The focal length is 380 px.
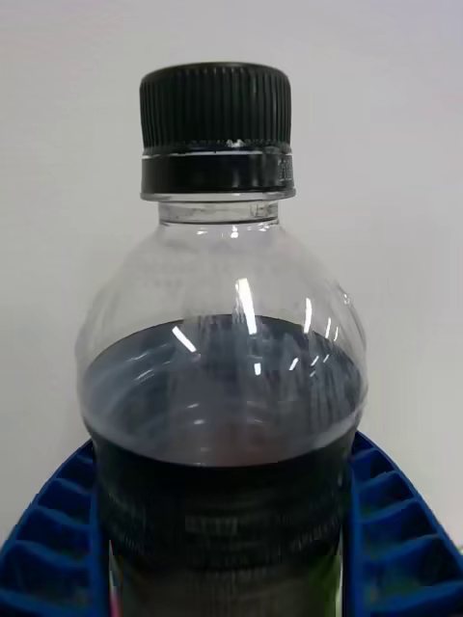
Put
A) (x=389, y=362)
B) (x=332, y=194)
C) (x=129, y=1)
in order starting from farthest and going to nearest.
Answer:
1. (x=389, y=362)
2. (x=332, y=194)
3. (x=129, y=1)

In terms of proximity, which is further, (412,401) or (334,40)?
(412,401)

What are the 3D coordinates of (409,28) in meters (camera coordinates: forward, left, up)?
(0.242, -0.116, 0.182)

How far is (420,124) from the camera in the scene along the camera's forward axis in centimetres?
26.0

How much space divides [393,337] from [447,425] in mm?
125

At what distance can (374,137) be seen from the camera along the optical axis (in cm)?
25.3

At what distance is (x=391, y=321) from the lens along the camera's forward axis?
0.994 feet

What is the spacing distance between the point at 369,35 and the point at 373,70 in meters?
0.020

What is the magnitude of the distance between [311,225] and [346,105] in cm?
7.8

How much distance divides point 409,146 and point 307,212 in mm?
89

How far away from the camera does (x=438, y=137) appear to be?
0.263m

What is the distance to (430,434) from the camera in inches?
14.05

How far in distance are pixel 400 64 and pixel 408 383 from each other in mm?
244

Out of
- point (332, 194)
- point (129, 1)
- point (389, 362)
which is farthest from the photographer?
point (389, 362)

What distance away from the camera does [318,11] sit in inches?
8.79

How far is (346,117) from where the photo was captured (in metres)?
0.244

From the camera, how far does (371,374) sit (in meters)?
0.316

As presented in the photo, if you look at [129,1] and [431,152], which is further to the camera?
[431,152]

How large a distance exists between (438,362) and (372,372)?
65 millimetres

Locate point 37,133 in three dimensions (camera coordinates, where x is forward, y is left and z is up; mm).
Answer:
(210, 108, 99)

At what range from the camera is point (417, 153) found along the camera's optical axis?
263 millimetres

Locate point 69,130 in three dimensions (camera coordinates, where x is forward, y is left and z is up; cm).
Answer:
(21.1, 9.0, 10.1)
